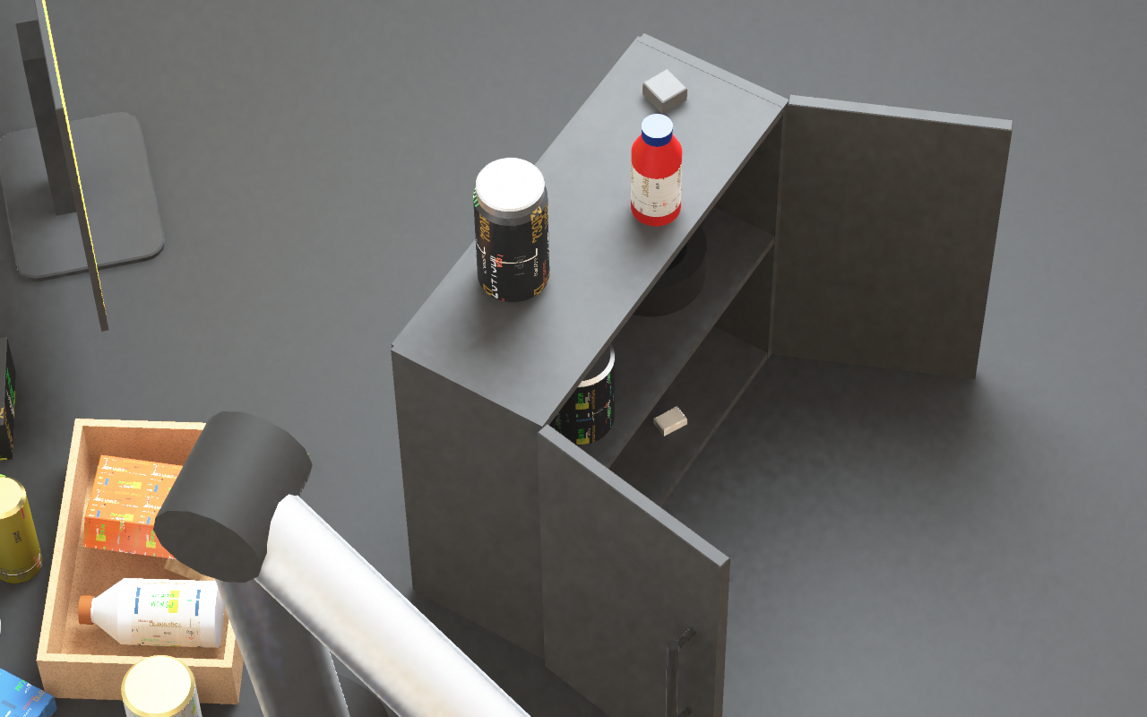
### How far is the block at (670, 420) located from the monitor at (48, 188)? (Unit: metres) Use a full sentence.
The distance of the block at (670, 420) from the monitor at (48, 188) is about 0.79 m.

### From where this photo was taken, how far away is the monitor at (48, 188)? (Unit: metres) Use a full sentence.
The photo places the monitor at (48, 188) at a depth of 3.90 m.

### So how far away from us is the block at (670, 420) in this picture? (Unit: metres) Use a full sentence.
The range from the camera to the block at (670, 420) is 3.68 m.

